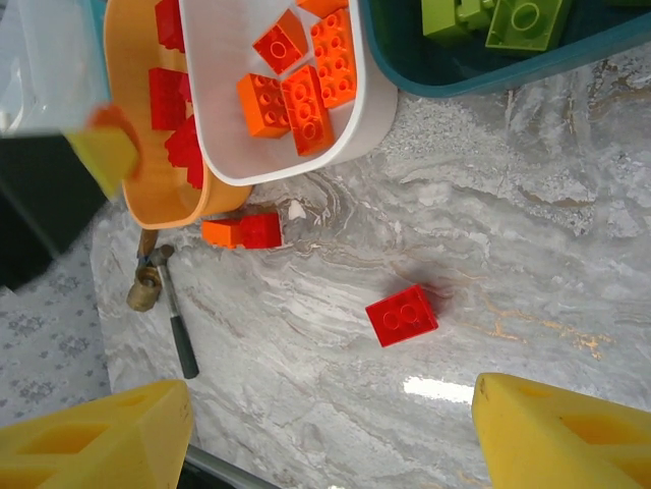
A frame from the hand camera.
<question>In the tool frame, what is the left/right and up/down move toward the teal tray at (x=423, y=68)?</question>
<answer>Right: 0.058 m / up: 0.066 m.</answer>
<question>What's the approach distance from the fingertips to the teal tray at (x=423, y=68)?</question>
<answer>0.190 m.</answer>
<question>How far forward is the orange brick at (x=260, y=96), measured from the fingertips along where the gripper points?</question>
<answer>0.273 m.</answer>
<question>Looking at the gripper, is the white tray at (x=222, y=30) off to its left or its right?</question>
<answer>Left.</answer>
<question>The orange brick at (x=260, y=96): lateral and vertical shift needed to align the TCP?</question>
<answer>Left: 0.054 m / up: 0.044 m.</answer>
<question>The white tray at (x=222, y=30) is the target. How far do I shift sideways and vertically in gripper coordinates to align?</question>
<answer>Left: 0.089 m / up: 0.094 m.</answer>
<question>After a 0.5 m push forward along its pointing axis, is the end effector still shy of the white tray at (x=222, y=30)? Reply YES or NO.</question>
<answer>NO.</answer>
